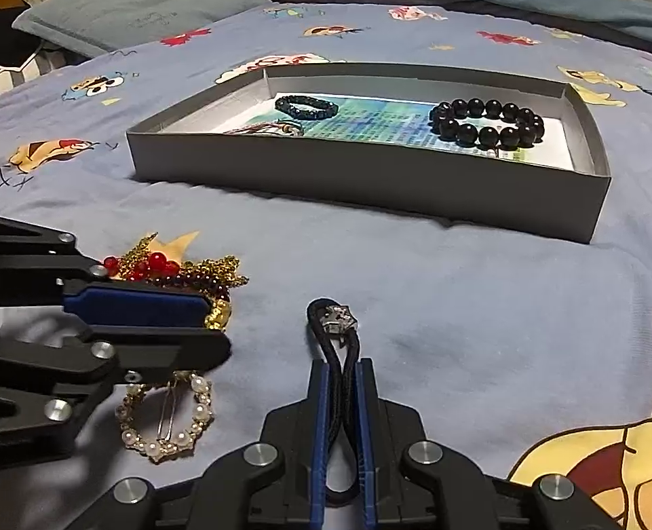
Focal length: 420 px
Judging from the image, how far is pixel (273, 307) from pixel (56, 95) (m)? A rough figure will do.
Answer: 0.64
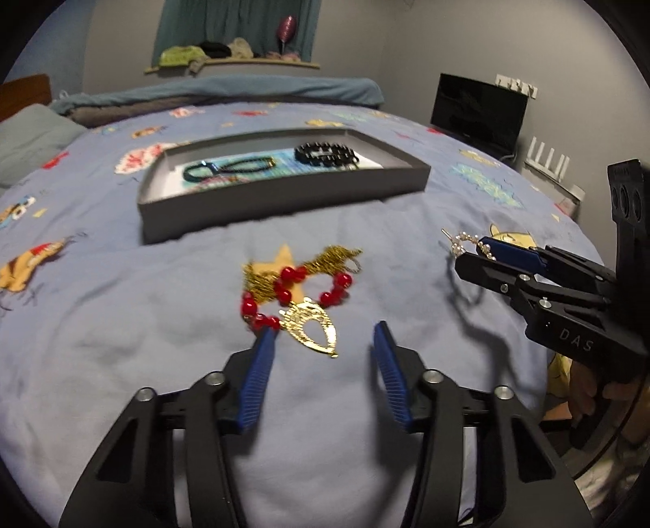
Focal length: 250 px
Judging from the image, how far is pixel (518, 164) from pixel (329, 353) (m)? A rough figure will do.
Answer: 1.65
